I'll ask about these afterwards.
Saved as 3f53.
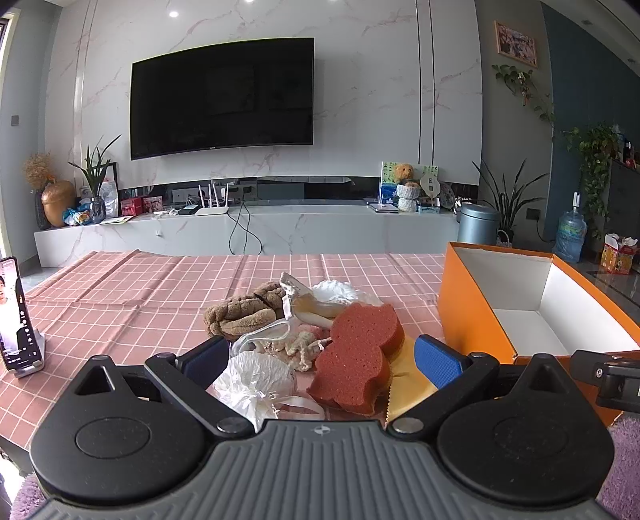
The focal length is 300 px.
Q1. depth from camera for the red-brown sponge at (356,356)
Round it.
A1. 0.3 meters

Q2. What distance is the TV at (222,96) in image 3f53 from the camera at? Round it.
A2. 1.5 meters

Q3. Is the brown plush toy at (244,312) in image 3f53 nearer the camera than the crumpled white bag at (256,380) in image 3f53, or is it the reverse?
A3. the crumpled white bag

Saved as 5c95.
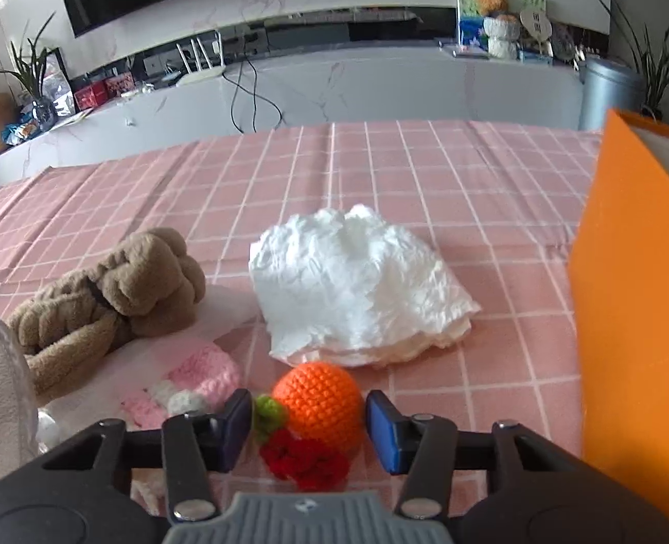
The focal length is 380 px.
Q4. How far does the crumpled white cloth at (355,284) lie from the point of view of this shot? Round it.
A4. 0.2 meters

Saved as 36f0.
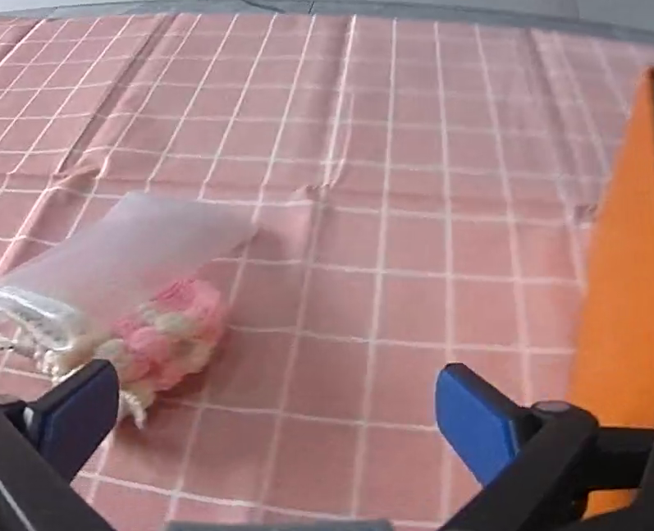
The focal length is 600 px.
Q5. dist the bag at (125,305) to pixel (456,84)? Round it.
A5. 0.3 meters

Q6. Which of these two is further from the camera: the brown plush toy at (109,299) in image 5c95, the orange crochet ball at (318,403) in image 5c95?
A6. the brown plush toy

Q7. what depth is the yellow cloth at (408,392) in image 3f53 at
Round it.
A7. 0.3 meters

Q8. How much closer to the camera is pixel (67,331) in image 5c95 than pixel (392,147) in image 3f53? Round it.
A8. 1.6 meters

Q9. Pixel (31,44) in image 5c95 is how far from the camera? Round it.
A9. 1.2 meters

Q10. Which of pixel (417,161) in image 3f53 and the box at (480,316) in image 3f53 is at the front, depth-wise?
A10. the box at (480,316) in image 3f53

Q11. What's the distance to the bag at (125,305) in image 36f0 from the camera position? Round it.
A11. 0.3 meters

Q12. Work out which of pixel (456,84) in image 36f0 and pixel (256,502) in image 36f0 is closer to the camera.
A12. pixel (256,502) in image 36f0

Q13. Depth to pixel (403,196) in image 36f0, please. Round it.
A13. 0.4 meters

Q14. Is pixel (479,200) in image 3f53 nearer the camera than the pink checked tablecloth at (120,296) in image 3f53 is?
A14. no

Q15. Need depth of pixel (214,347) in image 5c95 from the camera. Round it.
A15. 0.2 meters

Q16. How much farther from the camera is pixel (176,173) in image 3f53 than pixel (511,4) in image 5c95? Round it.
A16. 0.6 meters

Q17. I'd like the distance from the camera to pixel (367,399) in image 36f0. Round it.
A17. 0.3 meters

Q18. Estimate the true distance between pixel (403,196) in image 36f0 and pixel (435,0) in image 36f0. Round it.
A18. 1.3 meters

